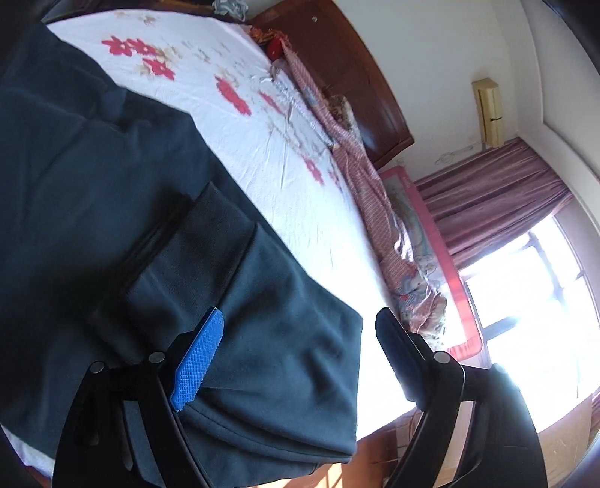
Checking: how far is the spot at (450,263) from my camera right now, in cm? 135.4
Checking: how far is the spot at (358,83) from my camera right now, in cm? 152.7
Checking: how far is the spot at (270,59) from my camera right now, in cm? 95.2
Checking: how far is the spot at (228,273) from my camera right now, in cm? 16.6
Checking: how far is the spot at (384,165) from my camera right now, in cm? 212.7
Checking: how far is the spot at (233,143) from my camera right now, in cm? 29.8
